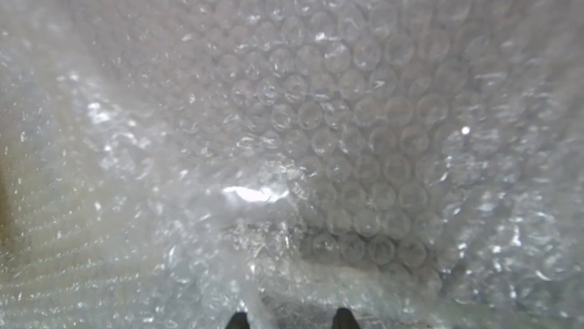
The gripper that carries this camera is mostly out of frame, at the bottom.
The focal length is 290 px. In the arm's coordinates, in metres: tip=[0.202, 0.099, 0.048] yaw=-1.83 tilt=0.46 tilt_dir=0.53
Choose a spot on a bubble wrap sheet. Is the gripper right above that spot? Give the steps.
Bubble wrap sheet: at (285, 113)
Going straight down, the gripper lands at: (319, 270)
Offset right in the image ≈ -0.011 m
Offset up in the image ≈ 0.064 m
Image right, in the arm's axes = (cos(yaw), sin(yaw)) = (cos(-1.83), sin(-1.83)) = (-0.256, -0.967)
Image up, in the arm's axes = (-sin(yaw), cos(yaw)) = (0.967, -0.256)
Move = offset right * image right + offset up * image up = -0.011 * (-0.256, -0.967) + 0.064 * (0.967, -0.256) = (0.065, -0.006) m
Target = tip + move = (0.202, 0.099) + (0.065, -0.006) = (0.267, 0.093) m
Length of the move = sqrt(0.065^2 + (-0.006)^2) = 0.065 m
Lined up (within 0.02 m)? 0.065 >= 0.02, so no
